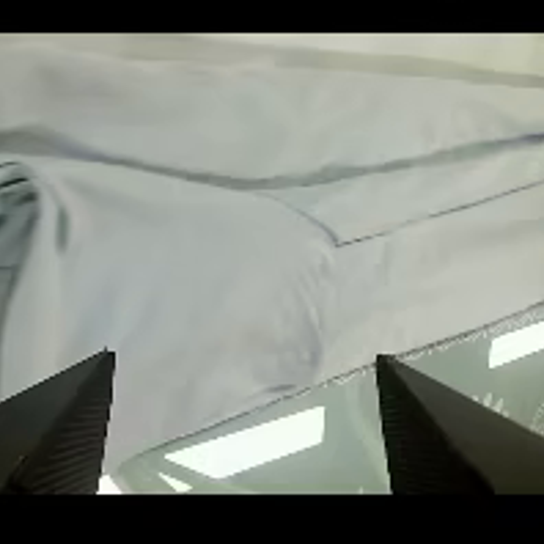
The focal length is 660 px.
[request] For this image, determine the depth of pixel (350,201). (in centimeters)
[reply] 36.6 centimeters
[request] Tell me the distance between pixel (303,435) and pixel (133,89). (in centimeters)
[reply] 22.2 centimeters
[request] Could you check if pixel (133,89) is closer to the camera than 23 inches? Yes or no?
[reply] yes
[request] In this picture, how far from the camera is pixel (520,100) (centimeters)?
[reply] 45.5 centimeters
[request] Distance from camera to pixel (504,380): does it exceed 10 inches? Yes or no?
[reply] yes
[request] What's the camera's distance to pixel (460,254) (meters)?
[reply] 0.450 meters
